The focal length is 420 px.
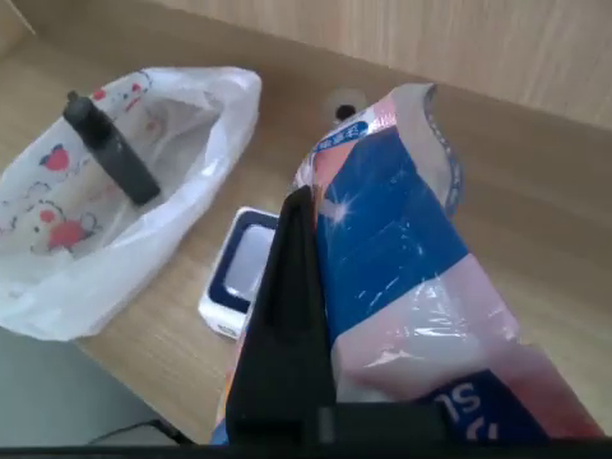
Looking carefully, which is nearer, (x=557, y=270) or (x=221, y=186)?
(x=557, y=270)

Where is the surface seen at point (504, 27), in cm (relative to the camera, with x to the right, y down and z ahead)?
(18.6, -19.1, 39.5)

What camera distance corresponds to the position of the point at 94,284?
0.378m

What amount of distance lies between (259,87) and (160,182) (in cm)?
16.0

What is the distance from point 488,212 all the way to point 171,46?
0.497 meters

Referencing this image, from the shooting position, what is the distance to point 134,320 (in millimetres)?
393

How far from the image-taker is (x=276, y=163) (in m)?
0.469

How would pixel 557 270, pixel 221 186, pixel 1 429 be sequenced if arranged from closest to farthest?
pixel 557 270 → pixel 221 186 → pixel 1 429

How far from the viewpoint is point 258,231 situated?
14.48 inches

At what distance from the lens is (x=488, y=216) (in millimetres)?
403

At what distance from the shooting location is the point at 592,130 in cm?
42.8

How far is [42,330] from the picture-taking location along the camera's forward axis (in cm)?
36.9

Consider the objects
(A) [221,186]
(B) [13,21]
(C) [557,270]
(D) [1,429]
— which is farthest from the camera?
(D) [1,429]

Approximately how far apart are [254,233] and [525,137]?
0.980ft

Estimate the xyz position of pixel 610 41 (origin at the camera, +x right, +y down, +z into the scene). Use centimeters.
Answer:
(25.7, -16.0, 35.9)

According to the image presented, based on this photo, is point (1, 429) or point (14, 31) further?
point (1, 429)

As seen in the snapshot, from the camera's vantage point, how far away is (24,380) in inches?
44.57

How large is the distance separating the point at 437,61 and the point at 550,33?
0.112 metres

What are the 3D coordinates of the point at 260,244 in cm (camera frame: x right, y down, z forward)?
(-3.9, 1.2, 35.8)

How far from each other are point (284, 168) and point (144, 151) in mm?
187

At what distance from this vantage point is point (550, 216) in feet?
1.294

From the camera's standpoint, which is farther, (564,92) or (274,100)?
(274,100)

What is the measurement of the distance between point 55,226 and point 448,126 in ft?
1.502
